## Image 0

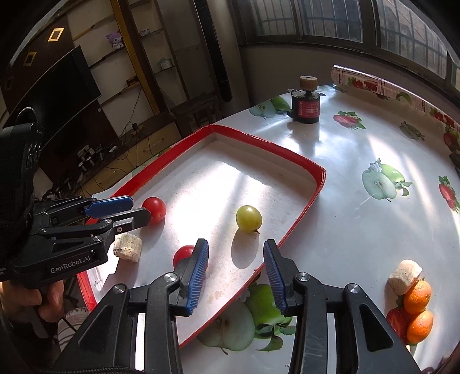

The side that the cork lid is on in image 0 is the right.
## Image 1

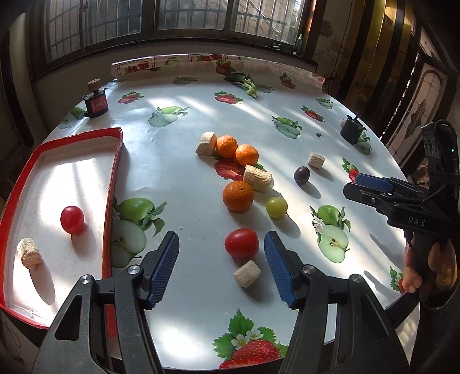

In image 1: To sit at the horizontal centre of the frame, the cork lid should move right.
